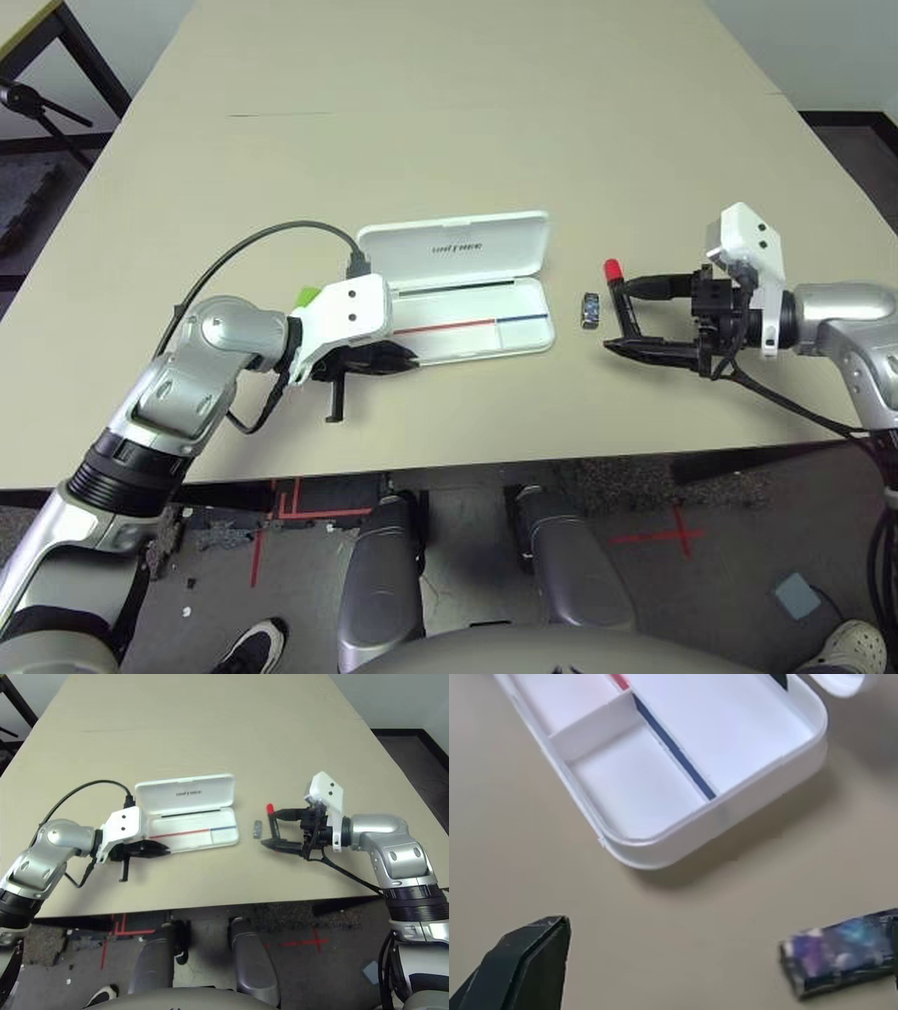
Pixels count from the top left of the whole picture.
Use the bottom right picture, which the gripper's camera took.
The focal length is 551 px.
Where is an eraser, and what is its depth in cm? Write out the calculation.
Location: (849, 950)
Endpoints: (842, 921), (859, 982)
Span in the image = √((859 - 842)² + (982 - 921)²) = 63 px
Physical span ≈ 1.9 cm
Distance = focal length × physical span / span in the image = 551 × 1.9 / 63 = 16.6 cm
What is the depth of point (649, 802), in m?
0.189
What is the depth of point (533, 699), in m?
0.222
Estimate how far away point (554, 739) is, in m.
0.199
